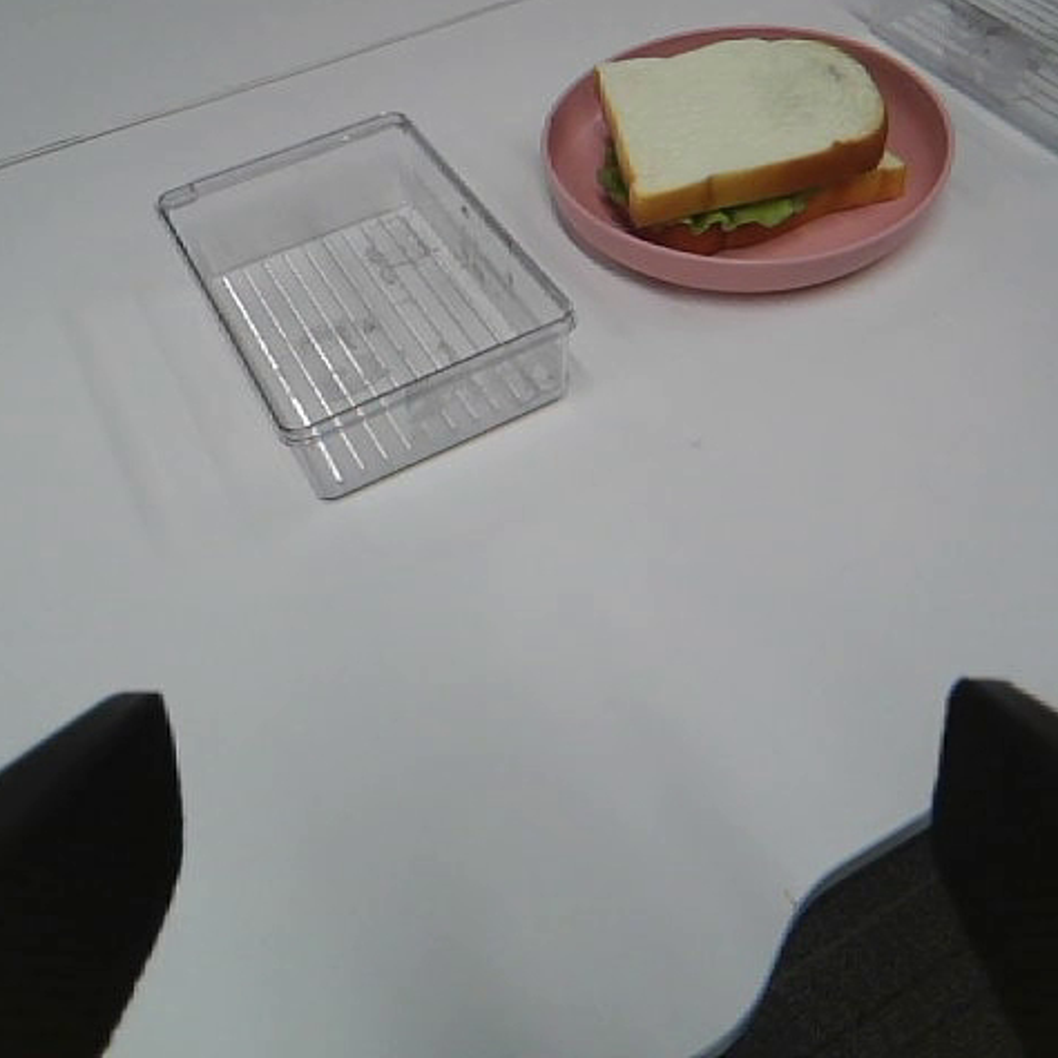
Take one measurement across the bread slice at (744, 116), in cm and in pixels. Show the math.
Real size: about 13.2 cm
Edge pixels: (616, 146), (875, 87)
Size in the image = sqrt((875 - 616)^2 + (146 - 87)^2) = 266 px
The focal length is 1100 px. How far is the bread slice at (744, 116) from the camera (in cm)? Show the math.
Depth = focal length * real size / size in the image = 1100 * 13.2 / 266 = 54.6 cm
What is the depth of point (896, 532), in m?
0.438
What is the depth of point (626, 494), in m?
0.459
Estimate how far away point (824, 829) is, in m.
0.362
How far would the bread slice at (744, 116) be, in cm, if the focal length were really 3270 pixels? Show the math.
Depth = focal length * real size / size in the image = 3270 * 13.2 / 266 = 162.3 cm
